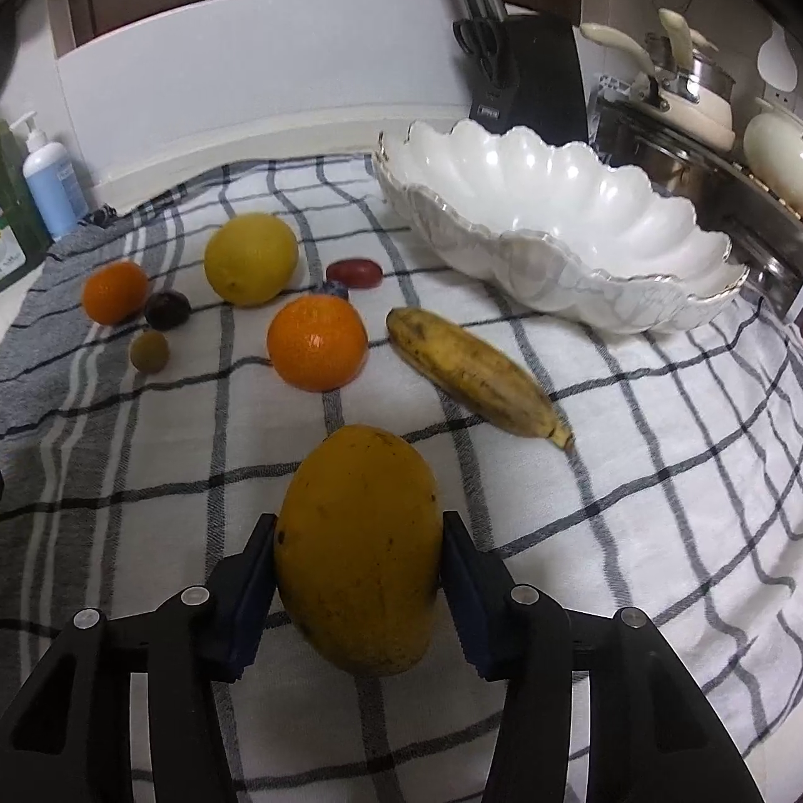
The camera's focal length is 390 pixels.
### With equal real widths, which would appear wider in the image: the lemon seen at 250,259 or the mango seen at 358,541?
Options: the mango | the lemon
the mango

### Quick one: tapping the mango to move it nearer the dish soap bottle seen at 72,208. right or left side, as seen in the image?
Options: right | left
right

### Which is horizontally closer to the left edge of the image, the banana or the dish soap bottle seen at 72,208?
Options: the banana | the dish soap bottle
the dish soap bottle

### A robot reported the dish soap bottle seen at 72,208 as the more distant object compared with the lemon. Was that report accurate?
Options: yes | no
yes

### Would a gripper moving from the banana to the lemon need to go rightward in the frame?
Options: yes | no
no

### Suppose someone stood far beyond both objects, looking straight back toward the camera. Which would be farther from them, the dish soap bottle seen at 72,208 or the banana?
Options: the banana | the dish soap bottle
the banana

